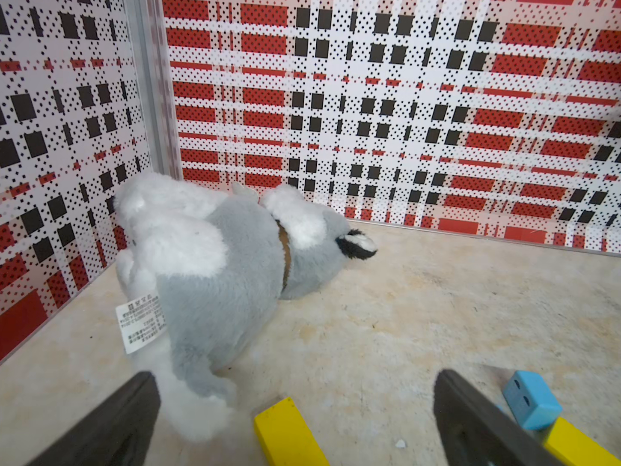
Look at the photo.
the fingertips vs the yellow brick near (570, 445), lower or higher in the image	higher
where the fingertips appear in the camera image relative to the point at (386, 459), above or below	above
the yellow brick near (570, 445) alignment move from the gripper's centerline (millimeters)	194 right / 134 down
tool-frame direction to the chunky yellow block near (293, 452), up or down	down
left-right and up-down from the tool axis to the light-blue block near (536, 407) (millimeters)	179 right / 123 down
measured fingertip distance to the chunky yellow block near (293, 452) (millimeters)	127
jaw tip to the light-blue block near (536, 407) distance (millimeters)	228
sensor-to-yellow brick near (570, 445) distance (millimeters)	202
